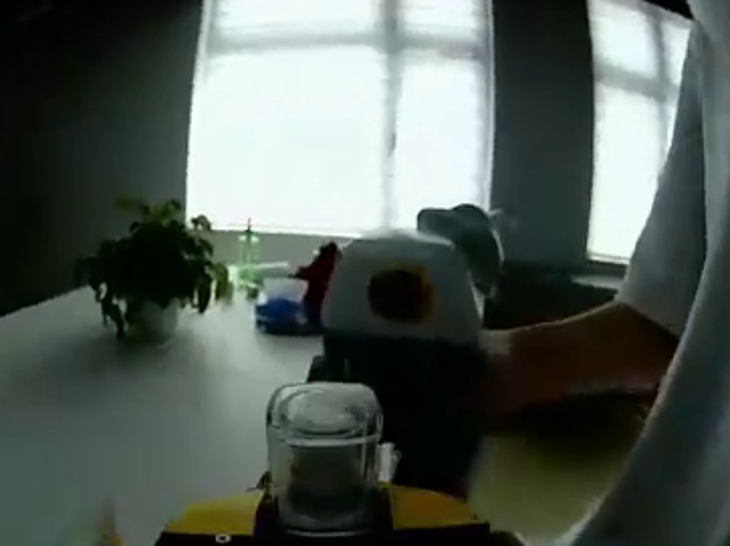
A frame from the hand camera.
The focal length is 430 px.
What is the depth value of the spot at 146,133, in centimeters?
233.8 cm or so.
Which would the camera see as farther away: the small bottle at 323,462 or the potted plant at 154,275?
The potted plant is more distant.
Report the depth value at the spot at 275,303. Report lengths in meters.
About 1.179 m from the camera.
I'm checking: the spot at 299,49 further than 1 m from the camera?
Yes.
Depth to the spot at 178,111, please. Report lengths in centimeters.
Roughly 232.3 cm.
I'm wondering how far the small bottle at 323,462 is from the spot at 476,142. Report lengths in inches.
I get 98.6 in.
